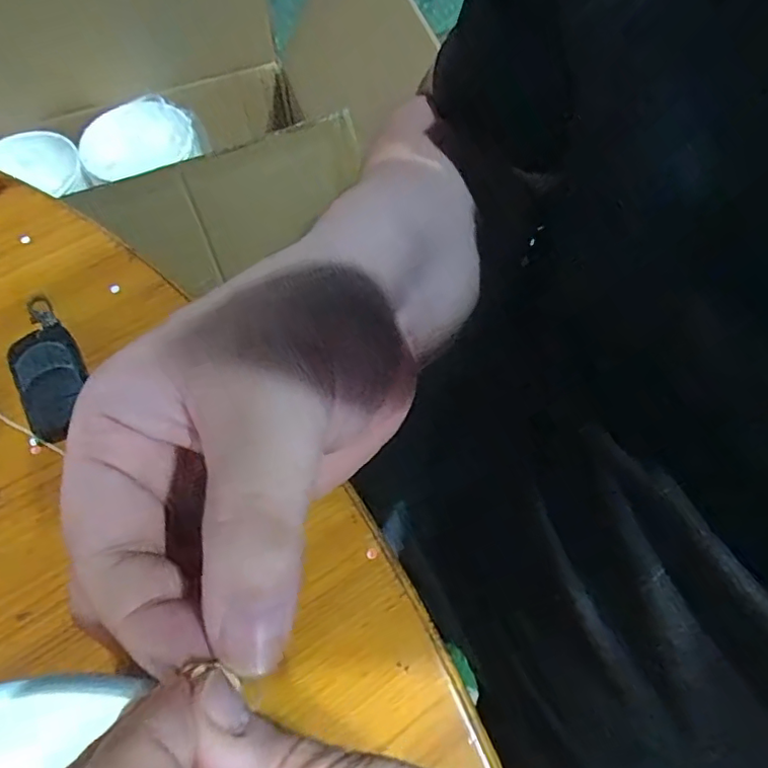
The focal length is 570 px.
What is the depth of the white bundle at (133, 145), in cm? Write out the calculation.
Edge pixels: (78, 156), (193, 118)
Real span ≈ 17.7 cm
Span in the image = sqrt((193 - 78)^2 + (156 - 118)^2) = 121 px
Distance = focal length * real span / span in the image = 570 * 17.7 / 121 = 83.4 cm
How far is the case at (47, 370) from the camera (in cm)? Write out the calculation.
Edge pixels: (27, 303), (69, 425)
Real span ≈ 7.0 cm
Span in the image = sqrt((69 - 27)^2 + (425 - 303)^2) = 129 px
Distance = focal length * real span / span in the image = 570 * 7.0 / 129 = 30.9 cm
